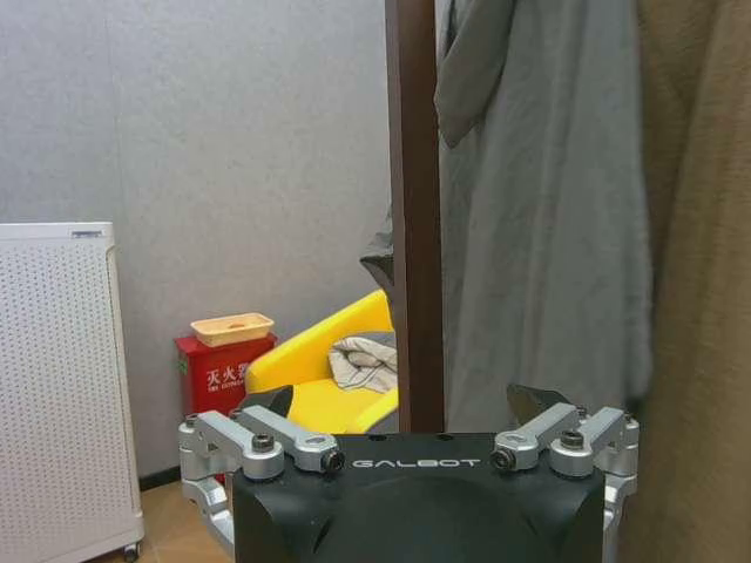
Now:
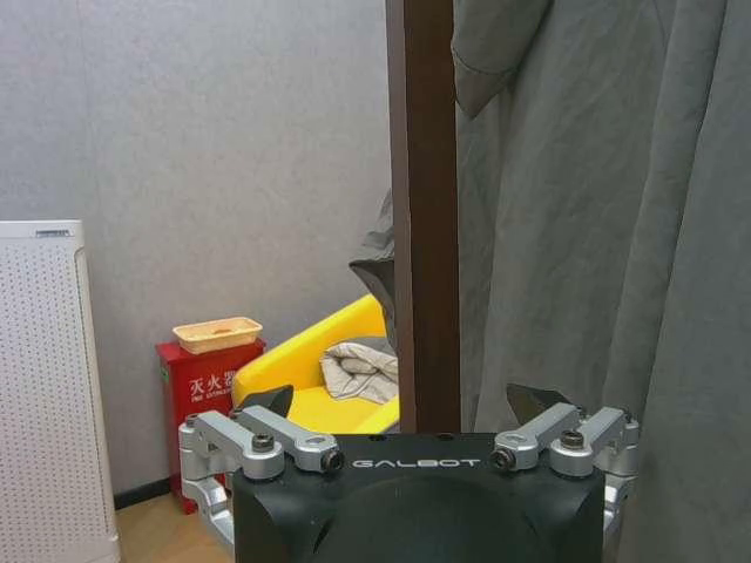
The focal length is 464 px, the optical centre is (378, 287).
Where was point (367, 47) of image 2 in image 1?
[373, 58]
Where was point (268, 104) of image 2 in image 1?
[279, 113]
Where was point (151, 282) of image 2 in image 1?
[171, 279]
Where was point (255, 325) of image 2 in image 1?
[267, 320]
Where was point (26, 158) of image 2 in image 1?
[58, 165]
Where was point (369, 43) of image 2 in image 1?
[374, 54]
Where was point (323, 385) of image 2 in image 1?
[331, 377]
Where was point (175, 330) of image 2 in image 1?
[193, 324]
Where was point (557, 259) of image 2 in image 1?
[505, 249]
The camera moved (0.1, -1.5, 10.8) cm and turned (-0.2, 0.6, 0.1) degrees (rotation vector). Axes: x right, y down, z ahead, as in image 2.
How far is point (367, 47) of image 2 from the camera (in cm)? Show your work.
Same point in image 1: (373, 58)
Lens distortion: small
Without the rotation = (373, 58) rotated by (0.2, -0.6, -0.1) degrees = (368, 56)
Disparity in y = 56 - 47 = 9 px, too small to triangulate
Estimated depth ≈ 212.5 cm
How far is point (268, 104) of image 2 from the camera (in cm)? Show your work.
Same point in image 1: (279, 113)
Lens distortion: small
Without the rotation = (279, 113) rotated by (0.2, -0.6, -0.1) degrees = (273, 111)
Disparity in y = 111 - 104 = 7 px, too small to triangulate
Estimated depth ≈ 187.1 cm
